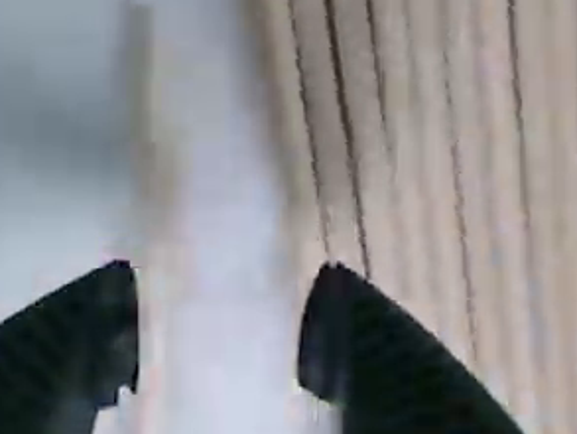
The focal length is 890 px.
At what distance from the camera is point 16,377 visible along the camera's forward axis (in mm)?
105

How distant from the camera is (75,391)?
108 mm

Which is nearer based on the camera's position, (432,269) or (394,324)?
(394,324)

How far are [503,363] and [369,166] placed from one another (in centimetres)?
4.8

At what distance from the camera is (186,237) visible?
0.526 ft

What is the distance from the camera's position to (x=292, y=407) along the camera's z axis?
17.3 cm

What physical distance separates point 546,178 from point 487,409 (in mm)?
78

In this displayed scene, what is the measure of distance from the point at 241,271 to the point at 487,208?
0.157 ft

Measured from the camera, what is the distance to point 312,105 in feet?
0.53

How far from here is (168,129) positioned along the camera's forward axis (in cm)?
15.5

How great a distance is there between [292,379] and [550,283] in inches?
2.09

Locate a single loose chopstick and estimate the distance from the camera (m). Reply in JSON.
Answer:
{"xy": [156, 154], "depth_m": 0.155}

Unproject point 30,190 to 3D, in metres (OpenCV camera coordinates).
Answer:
(-0.045, -0.004, 0.151)

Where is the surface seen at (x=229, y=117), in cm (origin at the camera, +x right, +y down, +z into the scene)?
(-1.0, -1.8, 15.7)

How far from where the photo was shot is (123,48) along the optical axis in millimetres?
149

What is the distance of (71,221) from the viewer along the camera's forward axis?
0.15 m
